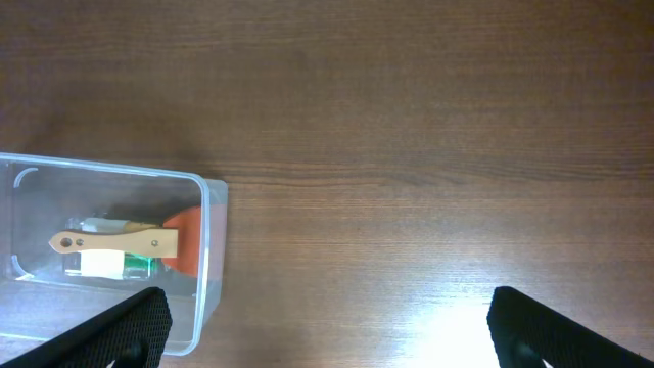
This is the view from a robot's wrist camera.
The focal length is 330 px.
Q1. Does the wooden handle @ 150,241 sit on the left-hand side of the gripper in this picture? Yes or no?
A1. Yes.

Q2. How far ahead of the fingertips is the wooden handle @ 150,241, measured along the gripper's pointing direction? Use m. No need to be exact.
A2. 0.25 m.

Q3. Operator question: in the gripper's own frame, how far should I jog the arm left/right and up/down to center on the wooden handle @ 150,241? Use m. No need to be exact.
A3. 0.20 m left, 0.15 m down.

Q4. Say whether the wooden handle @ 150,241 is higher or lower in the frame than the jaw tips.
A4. Higher.

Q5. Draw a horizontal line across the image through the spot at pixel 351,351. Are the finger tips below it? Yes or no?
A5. No.

